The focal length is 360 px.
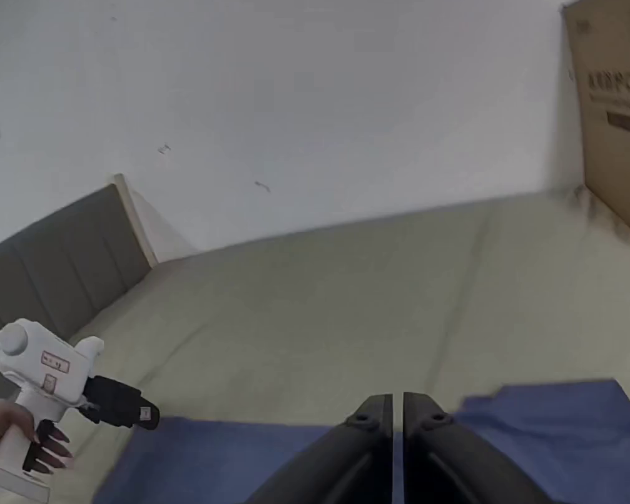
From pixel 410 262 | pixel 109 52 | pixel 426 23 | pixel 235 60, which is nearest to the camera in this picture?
pixel 410 262

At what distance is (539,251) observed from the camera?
1.788ft

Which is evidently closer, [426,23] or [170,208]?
[426,23]

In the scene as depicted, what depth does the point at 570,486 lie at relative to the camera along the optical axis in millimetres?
196

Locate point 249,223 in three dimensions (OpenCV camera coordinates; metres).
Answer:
(-0.216, -0.092, 1.167)

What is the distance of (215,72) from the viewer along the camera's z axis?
98.3cm

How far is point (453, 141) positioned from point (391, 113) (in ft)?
0.591

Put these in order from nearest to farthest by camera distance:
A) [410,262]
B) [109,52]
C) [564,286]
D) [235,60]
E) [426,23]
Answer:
1. [564,286]
2. [410,262]
3. [426,23]
4. [235,60]
5. [109,52]

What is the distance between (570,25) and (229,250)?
3.904 ft

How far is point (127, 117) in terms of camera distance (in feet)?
3.778

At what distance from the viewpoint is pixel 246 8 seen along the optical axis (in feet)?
2.850

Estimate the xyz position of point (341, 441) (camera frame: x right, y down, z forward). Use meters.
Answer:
(0.005, 0.047, 0.081)

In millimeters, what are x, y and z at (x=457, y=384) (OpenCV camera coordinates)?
(156, 151, 359)

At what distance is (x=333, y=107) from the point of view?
923mm

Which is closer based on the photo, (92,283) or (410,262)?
(410,262)

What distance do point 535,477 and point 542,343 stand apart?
185 millimetres

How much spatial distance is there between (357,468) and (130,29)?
1.413 m

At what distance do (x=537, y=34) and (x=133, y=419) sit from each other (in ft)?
3.693

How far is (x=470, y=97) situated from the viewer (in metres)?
0.790

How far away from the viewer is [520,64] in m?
0.707

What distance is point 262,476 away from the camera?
333mm

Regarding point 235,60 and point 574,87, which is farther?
point 235,60

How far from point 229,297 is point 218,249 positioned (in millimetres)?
472
